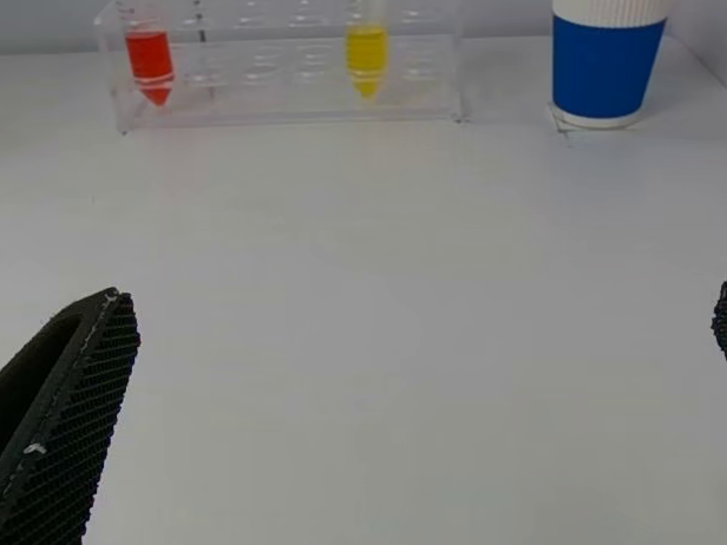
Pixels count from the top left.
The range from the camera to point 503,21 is 68.5 cm.
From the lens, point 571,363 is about 32.3 cm away.
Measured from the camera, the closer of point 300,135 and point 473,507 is point 473,507.
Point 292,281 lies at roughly 38.1 cm from the camera.
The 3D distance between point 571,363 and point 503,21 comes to 44.4 cm.
